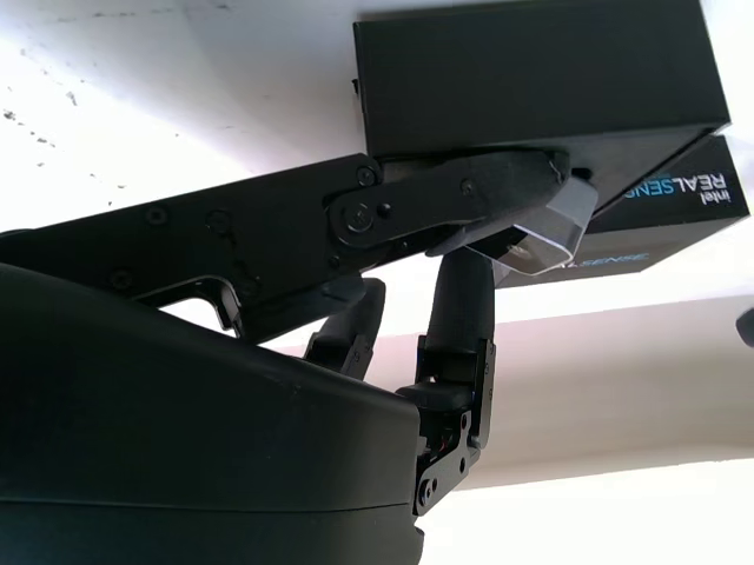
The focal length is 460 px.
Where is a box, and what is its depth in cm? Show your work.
Location: (529, 81)
Endpoints: (363, 104), (726, 104)
Size in pixels = 726 - 363 = 363 px
True size: about 8.3 cm
Depth = focal length * true size / size in pixels = 460 * 8.3 / 363 = 10.5 cm
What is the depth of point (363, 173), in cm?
9.1
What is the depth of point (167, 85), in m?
0.134
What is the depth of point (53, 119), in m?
0.143
